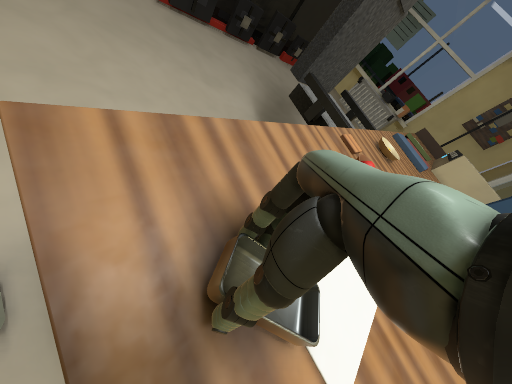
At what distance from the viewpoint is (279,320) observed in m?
0.192

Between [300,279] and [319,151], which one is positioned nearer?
[300,279]

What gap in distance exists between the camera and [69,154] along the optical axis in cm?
16.6

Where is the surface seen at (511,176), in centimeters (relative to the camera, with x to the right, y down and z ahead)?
(336.1, -20.4, 246.2)

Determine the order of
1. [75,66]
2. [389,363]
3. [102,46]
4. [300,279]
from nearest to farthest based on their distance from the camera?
1. [300,279]
2. [389,363]
3. [75,66]
4. [102,46]

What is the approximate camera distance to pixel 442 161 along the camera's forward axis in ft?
5.908

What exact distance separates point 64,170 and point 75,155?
18mm

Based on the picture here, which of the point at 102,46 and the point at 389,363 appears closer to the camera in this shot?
the point at 389,363

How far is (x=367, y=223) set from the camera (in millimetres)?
69

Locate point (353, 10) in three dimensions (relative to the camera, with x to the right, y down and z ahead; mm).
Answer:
(525, -976, 1007)

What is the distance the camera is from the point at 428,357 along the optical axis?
328mm

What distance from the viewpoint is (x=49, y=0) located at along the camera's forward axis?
1143mm

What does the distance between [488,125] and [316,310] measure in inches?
199.56

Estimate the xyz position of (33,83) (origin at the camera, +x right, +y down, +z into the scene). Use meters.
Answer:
(-1.043, -0.509, 0.877)

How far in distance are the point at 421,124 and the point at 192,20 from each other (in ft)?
14.526

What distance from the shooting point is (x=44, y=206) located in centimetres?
14.2

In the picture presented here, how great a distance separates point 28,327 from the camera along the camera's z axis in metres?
0.559

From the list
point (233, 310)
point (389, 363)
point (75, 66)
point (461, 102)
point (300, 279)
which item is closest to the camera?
point (300, 279)

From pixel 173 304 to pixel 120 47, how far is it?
1.795 m

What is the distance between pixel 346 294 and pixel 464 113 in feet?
16.422

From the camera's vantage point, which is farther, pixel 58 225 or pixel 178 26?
pixel 178 26

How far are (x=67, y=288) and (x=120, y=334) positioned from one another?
0.048 meters

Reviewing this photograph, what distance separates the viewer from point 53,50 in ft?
3.307
